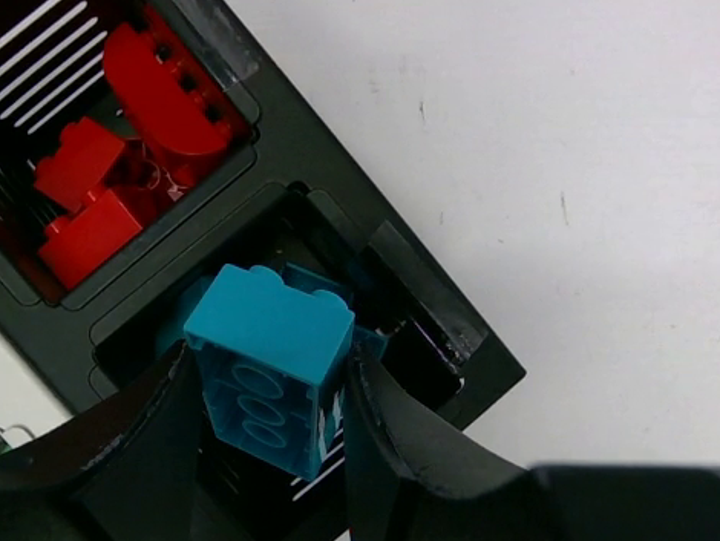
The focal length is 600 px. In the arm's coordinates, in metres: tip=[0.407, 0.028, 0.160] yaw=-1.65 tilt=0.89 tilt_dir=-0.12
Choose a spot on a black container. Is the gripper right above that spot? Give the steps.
Black container: at (308, 161)
Where the gripper would land: (274, 350)
Offset right in the picture ~ 0.009 m
Offset up in the picture ~ 0.051 m
Picture right, in the arm's axes = (cos(yaw), sin(yaw)) = (cos(-1.65), sin(-1.65)) = (-0.079, -0.997)
Picture up, in the arm's axes = (-sin(yaw), cos(yaw)) = (0.997, -0.079)
Move = offset right * picture right + offset up * picture up = 0.009 * (-0.079, -0.997) + 0.051 * (0.997, -0.079) = (0.050, -0.013) m
Goal = tip + move = (0.407, 0.028) + (0.050, -0.013) = (0.457, 0.015) m
Distance to move = sqrt(0.050**2 + (-0.013)**2) = 0.052 m
Lined up (within 0.02 m)? 0.052 >= 0.02, so no
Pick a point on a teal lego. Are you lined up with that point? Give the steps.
Teal lego: at (270, 330)
Where the gripper would land: (274, 350)
Offset right in the picture ~ 0.000 m
Offset up in the picture ~ 0.006 m
Picture right, in the arm's axes = (cos(yaw), sin(yaw)) = (cos(-1.65), sin(-1.65)) = (-0.079, -0.997)
Picture up, in the arm's axes = (-sin(yaw), cos(yaw)) = (0.997, -0.079)
Move = offset right * picture right + offset up * picture up = 0.000 * (-0.079, -0.997) + 0.006 * (0.997, -0.079) = (0.006, 0.000) m
Goal = tip + move = (0.407, 0.028) + (0.006, 0.000) = (0.413, 0.028) m
Distance to move = sqrt(0.006**2 + 0.000**2) = 0.006 m
Lined up (within 0.02 m)? 0.006 < 0.02, so yes
